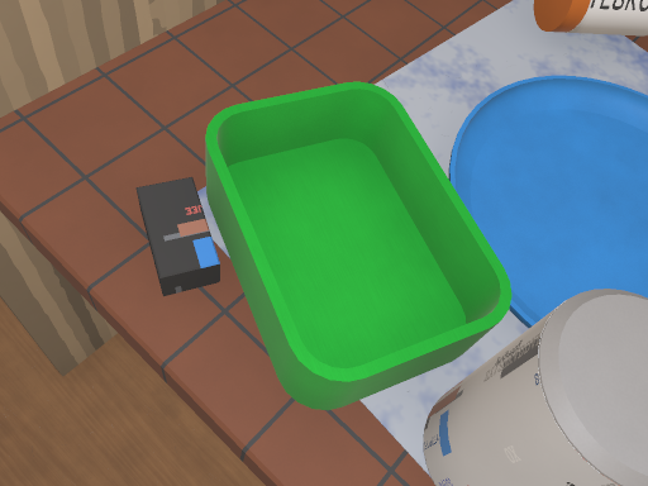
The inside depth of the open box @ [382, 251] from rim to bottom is 1.7in.
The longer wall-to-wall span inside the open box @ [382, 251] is 5.7in.
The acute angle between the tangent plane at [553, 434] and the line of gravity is 0°.
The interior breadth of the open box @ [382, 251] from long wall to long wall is 4.0in.
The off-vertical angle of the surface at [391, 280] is 90°.
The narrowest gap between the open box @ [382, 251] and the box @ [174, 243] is 0.3in.
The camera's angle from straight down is 32°.
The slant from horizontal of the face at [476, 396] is 90°.
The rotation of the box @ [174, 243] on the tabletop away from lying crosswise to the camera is 69°.
